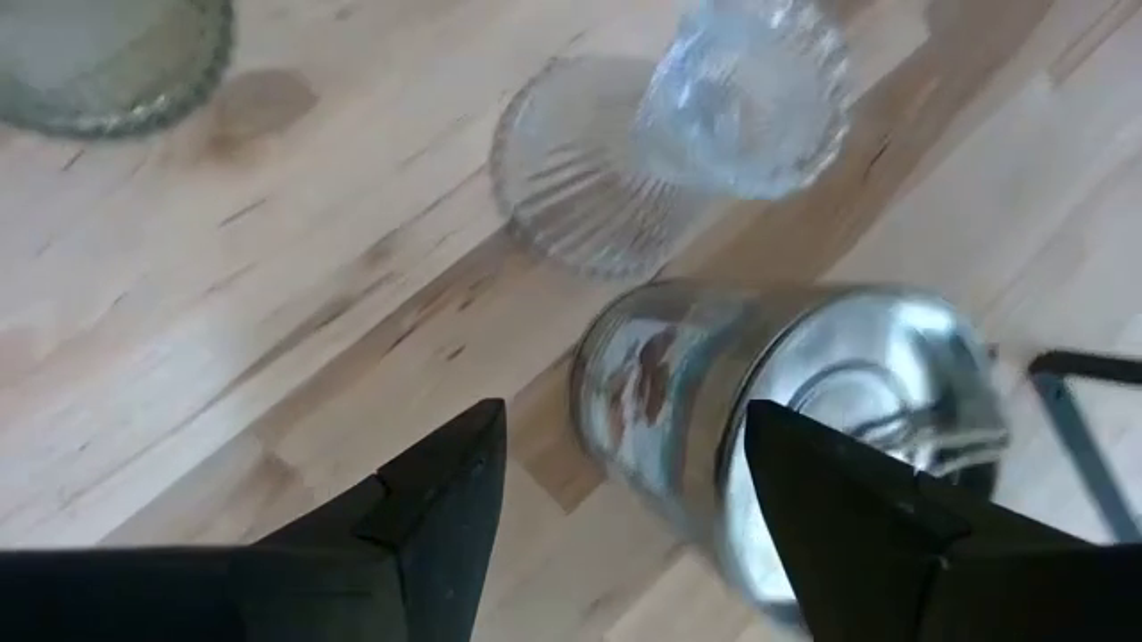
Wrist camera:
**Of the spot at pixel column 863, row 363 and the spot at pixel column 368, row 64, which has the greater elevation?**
The spot at pixel column 863, row 363.

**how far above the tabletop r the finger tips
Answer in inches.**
3.3 inches.

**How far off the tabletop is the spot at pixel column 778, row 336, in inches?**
3.5 inches.

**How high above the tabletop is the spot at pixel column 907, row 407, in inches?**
3.4 inches.

